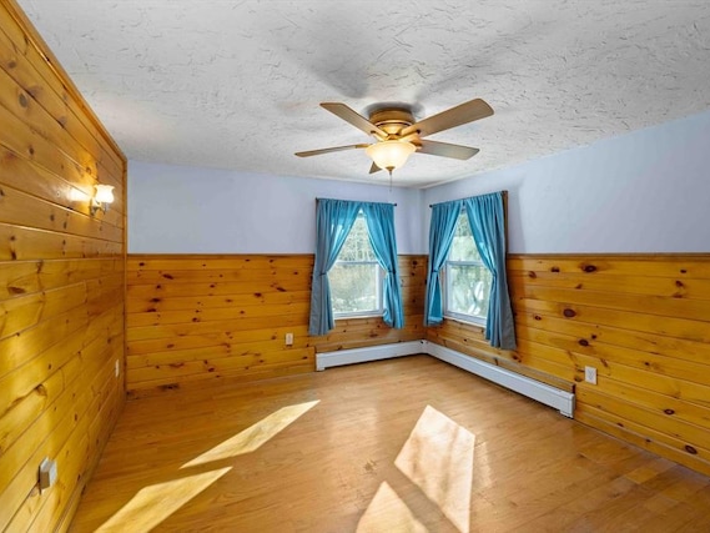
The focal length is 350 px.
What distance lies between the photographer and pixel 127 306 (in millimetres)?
3222

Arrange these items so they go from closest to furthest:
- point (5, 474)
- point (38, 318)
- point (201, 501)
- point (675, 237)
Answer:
1. point (5, 474)
2. point (38, 318)
3. point (201, 501)
4. point (675, 237)

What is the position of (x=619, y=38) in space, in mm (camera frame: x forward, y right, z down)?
(1534, 1096, -951)

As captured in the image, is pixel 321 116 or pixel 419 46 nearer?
pixel 419 46

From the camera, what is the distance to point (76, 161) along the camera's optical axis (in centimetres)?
192

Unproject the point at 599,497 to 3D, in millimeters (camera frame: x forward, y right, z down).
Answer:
(2083, 1381, 1312)

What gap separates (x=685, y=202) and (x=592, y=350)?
123 cm

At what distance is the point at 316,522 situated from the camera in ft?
6.02

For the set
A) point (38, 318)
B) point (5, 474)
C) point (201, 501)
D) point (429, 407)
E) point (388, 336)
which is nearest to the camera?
point (5, 474)

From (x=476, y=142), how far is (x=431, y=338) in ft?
9.00

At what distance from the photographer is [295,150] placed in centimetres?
299

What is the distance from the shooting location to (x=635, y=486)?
2.20 metres

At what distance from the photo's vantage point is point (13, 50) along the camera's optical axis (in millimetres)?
1241

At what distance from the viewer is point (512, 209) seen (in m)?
3.61

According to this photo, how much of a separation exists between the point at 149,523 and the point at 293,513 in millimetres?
744

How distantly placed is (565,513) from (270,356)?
9.30 feet

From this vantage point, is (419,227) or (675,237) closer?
(675,237)

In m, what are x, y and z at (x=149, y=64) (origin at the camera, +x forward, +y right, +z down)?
(1.62, -0.98, -0.96)

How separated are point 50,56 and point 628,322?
3.82 m

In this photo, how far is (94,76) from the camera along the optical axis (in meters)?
1.71

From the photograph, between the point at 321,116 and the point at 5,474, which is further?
the point at 321,116

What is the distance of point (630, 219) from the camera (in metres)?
2.72

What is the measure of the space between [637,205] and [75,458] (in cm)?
395
